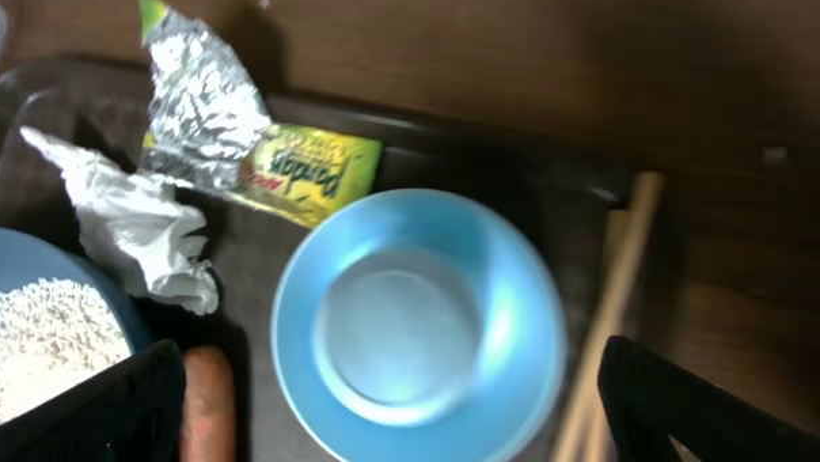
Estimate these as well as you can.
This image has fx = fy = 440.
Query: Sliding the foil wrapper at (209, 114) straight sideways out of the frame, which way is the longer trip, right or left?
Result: right
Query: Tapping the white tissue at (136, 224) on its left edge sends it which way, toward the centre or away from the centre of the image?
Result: toward the centre
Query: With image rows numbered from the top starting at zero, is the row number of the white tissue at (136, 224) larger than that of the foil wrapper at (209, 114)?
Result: yes
